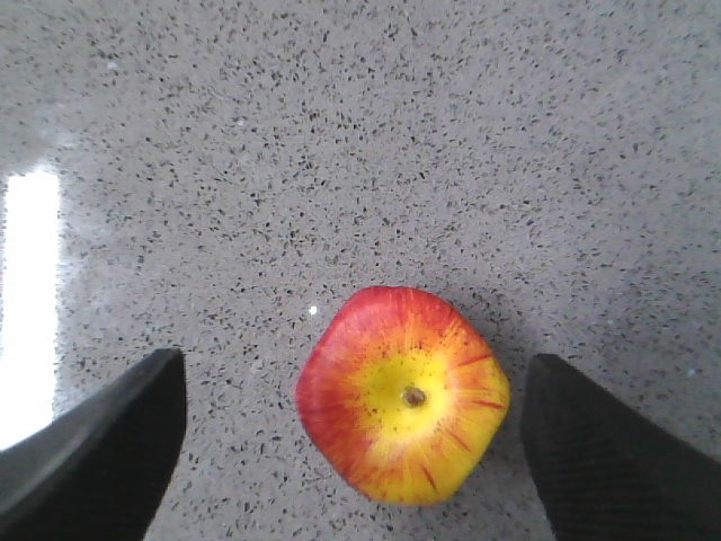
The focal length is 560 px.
Question: Point (x=659, y=482) is it farther from camera than point (x=85, y=196)?
Answer: No

Question: Please report the distance between the lens and point (x=377, y=145). Use mm.
Answer: Estimated at 257 mm.

Question: Guess how far point (x=423, y=121) is from the lens. Use mm.
Answer: The camera is 260 mm from point (x=423, y=121).

Question: how far away is point (x=377, y=145) from point (x=638, y=220)
Use mm.
Answer: I get 125 mm.

Question: Determine whether point (x=522, y=491) is located at a distance greater than 100 mm from the camera.
Answer: Yes

Question: Give the depth of point (x=638, y=220) relative to the camera. Use mm.
Answer: Roughly 258 mm.

